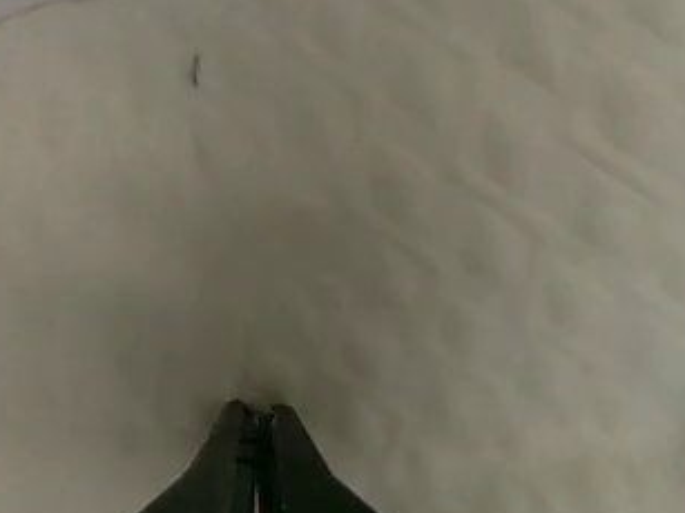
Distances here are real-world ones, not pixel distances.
Let me check the distance from the point at x=552, y=460 to the point at x=532, y=471.
Answer:
0.4 cm
Measure the straight-line distance from the point at x=63, y=476 to the point at x=599, y=313.
Answer:
10.4 cm
Tell me the distance between the camera and the point at x=63, y=476.
Answer:
16.4 cm
Please determine how far apart the point at x=103, y=473 and the point at x=554, y=375 are.
Answer:
8.6 cm
The point at x=554, y=375 is how far from the camera?
Answer:
15.8 cm
What is the distance between the camera and the point at x=340, y=344?
Answer:
16.0 cm
What's the depth to the point at x=552, y=460?
Answer:
15.7 cm
